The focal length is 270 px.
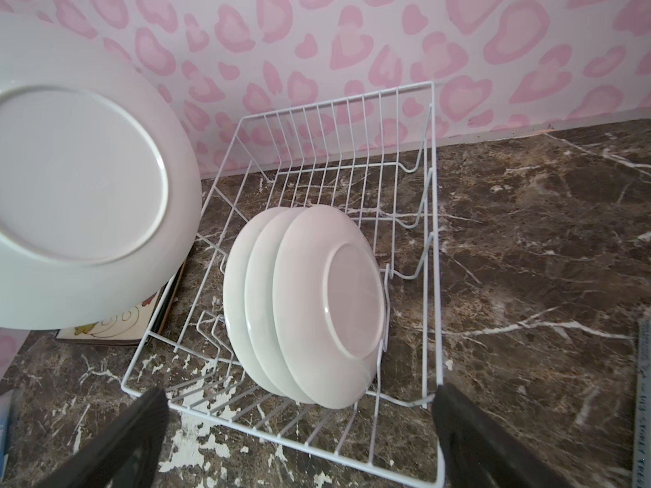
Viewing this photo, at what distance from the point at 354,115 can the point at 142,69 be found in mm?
404

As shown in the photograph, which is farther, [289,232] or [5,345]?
[5,345]

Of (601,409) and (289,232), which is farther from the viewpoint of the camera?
(601,409)

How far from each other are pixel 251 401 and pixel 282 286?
0.711ft

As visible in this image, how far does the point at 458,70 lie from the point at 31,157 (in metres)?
0.519

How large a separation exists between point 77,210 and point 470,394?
0.399m

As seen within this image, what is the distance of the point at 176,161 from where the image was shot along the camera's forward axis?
8.90 inches

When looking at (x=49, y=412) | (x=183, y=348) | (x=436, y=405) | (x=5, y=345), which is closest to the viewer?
(x=436, y=405)

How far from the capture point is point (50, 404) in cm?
42.7

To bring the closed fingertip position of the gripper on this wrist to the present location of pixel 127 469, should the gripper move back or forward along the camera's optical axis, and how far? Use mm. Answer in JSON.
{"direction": "back", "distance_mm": 20}

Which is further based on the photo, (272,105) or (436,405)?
(272,105)

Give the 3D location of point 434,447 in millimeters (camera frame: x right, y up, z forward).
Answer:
(112, -201, 300)

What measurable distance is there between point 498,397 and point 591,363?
0.097m

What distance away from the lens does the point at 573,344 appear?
12.62 inches

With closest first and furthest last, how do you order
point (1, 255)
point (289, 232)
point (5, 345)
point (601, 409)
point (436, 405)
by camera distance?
point (436, 405) < point (1, 255) < point (289, 232) < point (601, 409) < point (5, 345)

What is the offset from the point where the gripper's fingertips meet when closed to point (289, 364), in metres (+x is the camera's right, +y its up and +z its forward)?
(-0.020, -0.044, 0.134)

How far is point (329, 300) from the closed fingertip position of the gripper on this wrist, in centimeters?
16.0

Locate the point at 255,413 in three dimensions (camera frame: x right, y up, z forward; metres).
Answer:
(-0.093, -0.208, 0.349)

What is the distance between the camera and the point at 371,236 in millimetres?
445

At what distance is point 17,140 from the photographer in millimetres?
145

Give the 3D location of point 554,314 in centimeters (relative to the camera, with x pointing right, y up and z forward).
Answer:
(25.7, -7.5, 33.8)

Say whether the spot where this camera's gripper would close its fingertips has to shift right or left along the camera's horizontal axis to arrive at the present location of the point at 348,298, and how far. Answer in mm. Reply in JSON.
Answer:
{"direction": "right", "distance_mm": 33}

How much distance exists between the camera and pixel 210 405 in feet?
1.204

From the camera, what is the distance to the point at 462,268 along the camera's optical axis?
387mm

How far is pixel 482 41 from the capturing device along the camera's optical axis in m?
0.408

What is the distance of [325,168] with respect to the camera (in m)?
0.549

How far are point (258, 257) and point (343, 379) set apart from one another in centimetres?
13.4
